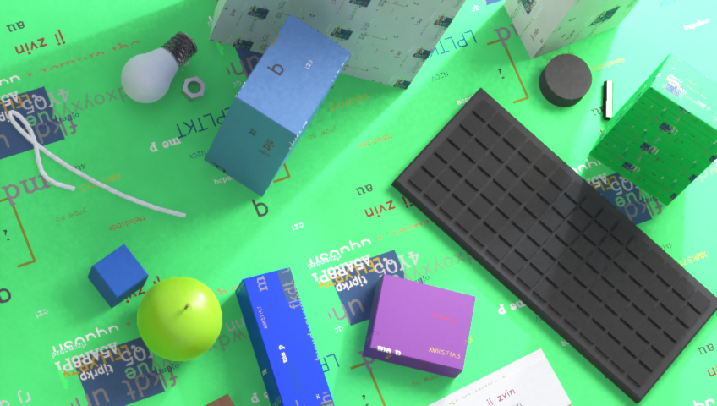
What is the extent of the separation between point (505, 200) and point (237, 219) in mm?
249

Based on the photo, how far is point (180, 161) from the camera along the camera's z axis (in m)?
2.335

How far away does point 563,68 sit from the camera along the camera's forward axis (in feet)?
7.955

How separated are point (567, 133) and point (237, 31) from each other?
33.0 cm

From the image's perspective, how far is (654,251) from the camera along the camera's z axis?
2.392 metres

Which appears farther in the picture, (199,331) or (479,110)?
(479,110)

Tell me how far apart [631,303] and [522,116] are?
0.205 meters

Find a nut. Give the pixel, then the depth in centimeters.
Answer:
[195, 83], 235.7 centimeters

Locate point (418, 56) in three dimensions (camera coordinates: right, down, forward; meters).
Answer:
(0.054, -0.132, 2.331)

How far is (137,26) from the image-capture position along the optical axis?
93.20 inches

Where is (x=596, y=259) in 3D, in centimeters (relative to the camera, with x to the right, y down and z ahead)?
(21.9, 5.2, 237.6)

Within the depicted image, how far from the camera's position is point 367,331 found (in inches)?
91.41

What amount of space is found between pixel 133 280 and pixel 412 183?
0.282m

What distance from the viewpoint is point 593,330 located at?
2.353 m

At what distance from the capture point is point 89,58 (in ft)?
7.700

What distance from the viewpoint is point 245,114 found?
220.9 centimetres

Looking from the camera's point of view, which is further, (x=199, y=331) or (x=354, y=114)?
(x=354, y=114)

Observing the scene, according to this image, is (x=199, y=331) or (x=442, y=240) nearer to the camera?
(x=199, y=331)

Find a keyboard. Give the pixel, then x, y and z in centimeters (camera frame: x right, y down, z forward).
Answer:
[557, 244], at (18.3, 3.8, 237.2)
